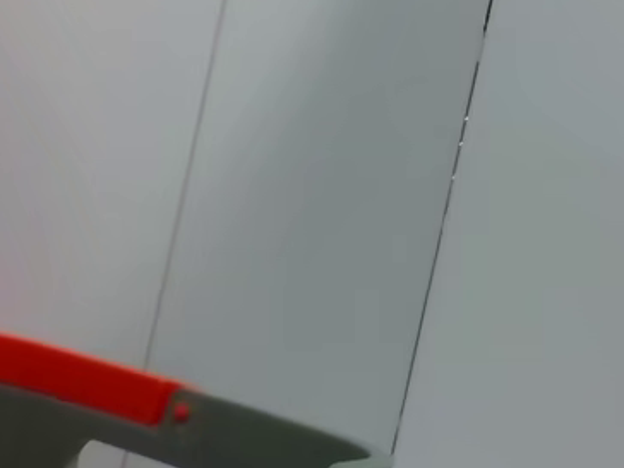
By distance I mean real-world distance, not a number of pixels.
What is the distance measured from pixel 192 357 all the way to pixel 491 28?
483 mm

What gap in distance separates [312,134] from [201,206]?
14.7 cm

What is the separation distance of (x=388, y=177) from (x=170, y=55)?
33.1 centimetres

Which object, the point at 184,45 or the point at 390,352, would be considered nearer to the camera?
the point at 184,45

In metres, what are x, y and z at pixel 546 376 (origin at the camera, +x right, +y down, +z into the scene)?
(0.217, 0.132, 0.963)

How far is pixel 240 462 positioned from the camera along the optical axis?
1.516ft

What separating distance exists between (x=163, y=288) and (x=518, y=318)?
0.414 m

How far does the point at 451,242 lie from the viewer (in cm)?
101.4

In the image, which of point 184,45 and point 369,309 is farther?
point 369,309

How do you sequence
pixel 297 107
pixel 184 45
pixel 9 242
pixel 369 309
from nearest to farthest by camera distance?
pixel 9 242 < pixel 184 45 < pixel 297 107 < pixel 369 309

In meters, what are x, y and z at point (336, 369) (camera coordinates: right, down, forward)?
(0.022, 0.120, 0.918)

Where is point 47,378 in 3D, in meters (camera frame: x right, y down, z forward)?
(-0.131, 0.072, 0.517)

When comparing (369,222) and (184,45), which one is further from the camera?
(369,222)

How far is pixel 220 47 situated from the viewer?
0.701 metres

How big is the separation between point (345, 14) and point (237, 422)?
1.482 ft

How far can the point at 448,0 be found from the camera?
3.237ft

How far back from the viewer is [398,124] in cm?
94.5

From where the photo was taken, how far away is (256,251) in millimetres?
777

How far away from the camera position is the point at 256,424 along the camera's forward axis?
46.1 centimetres

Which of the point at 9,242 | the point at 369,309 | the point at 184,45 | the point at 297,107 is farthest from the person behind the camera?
the point at 369,309

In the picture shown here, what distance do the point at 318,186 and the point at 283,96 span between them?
0.303 ft

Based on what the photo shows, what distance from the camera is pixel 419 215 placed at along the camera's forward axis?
100.9 cm

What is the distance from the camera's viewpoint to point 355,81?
86.5 cm
